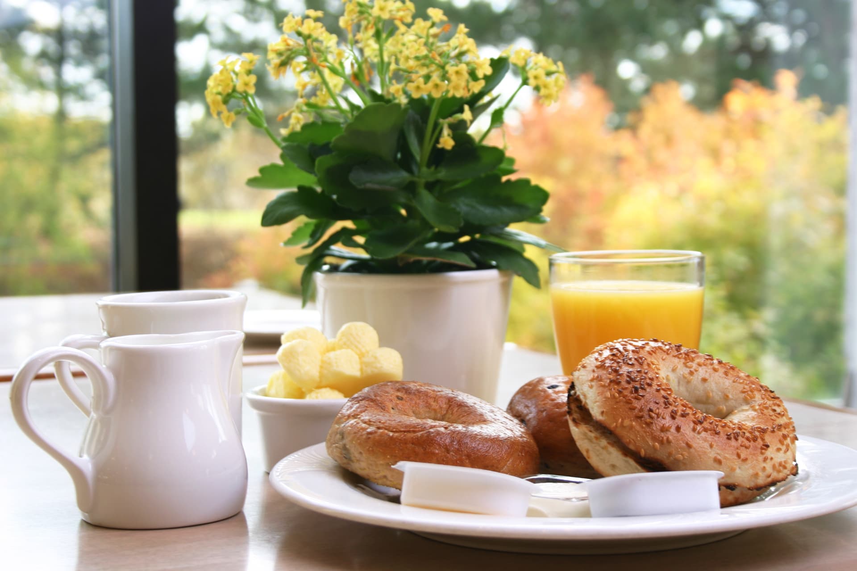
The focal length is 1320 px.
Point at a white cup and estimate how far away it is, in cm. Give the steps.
Position in the image: (164, 324)
Endpoints: (61, 344), (243, 317)
Span in the image = √((243 − 61)² + (344 − 317)²) = 184 px
Real span ≈ 9.1 cm
Distance from the camera = focal length × real span ÷ span in the image = 1320 × 9.1 ÷ 184 = 65.3 cm
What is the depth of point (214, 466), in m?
0.60
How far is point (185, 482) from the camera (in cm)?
58.9
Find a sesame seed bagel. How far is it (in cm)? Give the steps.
Position in the image: (680, 416)
Endpoints: (572, 385), (794, 450)
Span in the image = √((794 − 572)² + (450 − 385)²) = 231 px
Real span ≈ 10.4 cm
Distance from the camera = focal length × real span ÷ span in the image = 1320 × 10.4 ÷ 231 = 59.4 cm
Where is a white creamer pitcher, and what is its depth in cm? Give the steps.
Position in the image: (151, 430)
Endpoints: (69, 348), (225, 517)
Span in the image = √((225 − 69)² + (517 − 348)²) = 230 px
Real span ≈ 10.3 cm
Distance from the camera = focal length × real span ÷ span in the image = 1320 × 10.3 ÷ 230 = 59.1 cm
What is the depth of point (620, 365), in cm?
60.3
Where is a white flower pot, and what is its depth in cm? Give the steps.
Position in the image: (428, 321)
Endpoints: (317, 288), (502, 343)
Span in the image = √((502 − 317)² + (343 − 288)²) = 193 px
Real span ≈ 11.5 cm
Distance from the camera = focal length × real span ÷ span in the image = 1320 × 11.5 ÷ 193 = 78.7 cm
